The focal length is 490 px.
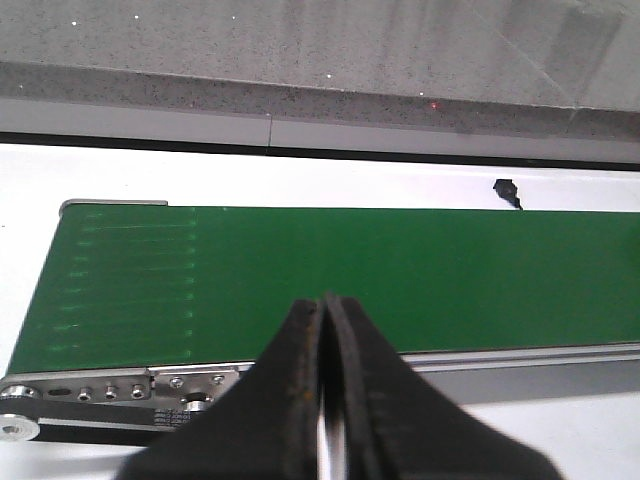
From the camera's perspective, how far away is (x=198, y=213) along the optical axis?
40.1cm

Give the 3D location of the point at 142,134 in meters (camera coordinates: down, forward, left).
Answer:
(-0.096, 0.571, 0.207)

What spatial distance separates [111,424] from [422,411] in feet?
0.861

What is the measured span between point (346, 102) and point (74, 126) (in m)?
0.307

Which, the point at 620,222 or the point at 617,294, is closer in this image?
the point at 617,294

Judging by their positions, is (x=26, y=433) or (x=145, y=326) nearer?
(x=26, y=433)

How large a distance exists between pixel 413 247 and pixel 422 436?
351 mm

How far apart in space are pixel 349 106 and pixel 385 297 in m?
0.282

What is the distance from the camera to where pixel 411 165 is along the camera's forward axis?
63.9 cm

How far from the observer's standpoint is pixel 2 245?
43.3cm

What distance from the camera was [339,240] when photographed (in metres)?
0.402

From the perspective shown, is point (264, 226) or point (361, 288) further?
point (264, 226)

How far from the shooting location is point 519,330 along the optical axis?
35.6 cm

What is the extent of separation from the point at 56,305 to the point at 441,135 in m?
0.478

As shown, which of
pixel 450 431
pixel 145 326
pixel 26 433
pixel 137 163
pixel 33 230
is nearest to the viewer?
pixel 450 431

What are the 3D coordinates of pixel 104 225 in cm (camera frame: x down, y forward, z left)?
(0.6, 37.5, 16.4)

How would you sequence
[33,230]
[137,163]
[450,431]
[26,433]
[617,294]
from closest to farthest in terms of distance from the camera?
[450,431] → [26,433] → [617,294] → [33,230] → [137,163]

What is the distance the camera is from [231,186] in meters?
0.548

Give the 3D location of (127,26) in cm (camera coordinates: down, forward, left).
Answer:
(-23.0, 59.5, 23.3)

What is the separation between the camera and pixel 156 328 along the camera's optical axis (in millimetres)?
312

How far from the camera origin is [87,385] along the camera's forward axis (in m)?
0.282

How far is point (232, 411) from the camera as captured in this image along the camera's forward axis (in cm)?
6.9

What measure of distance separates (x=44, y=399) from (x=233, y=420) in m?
0.265
